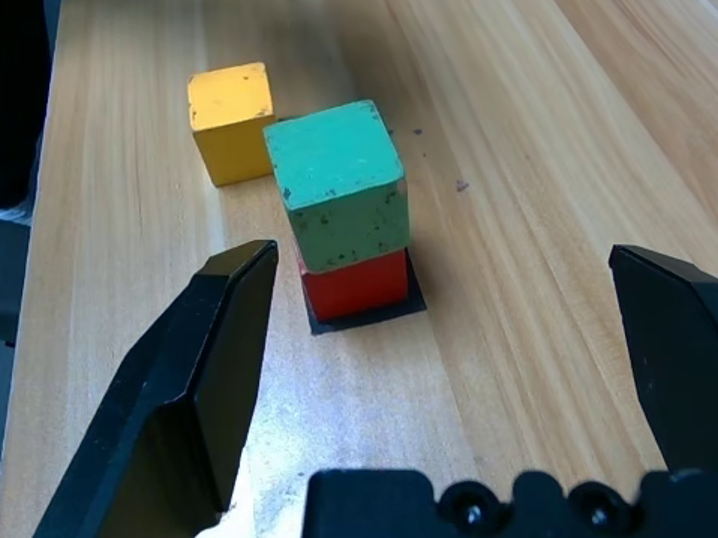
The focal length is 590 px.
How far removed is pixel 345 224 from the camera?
0.658ft

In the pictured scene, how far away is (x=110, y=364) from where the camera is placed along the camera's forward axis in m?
0.249

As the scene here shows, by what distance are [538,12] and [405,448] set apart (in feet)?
0.910

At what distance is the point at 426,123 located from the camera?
309 millimetres

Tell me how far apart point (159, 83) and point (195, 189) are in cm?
9.1

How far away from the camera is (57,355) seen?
0.254 metres

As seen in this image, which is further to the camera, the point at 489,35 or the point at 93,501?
the point at 489,35

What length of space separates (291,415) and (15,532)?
10.1cm

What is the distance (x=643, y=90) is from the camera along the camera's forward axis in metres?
0.305

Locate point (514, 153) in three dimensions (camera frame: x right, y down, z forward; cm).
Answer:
(7.9, -5.8, 29.1)

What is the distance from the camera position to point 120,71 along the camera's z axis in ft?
1.165

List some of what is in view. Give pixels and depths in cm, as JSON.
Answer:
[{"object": "green block", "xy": [336, 183], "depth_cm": 19.2}]

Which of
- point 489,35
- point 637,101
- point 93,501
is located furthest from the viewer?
point 489,35

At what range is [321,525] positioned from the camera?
5.8cm

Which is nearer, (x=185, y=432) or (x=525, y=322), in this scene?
(x=185, y=432)

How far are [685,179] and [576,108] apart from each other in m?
0.068

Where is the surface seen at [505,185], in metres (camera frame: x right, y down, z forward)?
(0.071, -0.041, 0.280)

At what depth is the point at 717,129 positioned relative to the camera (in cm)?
28.4
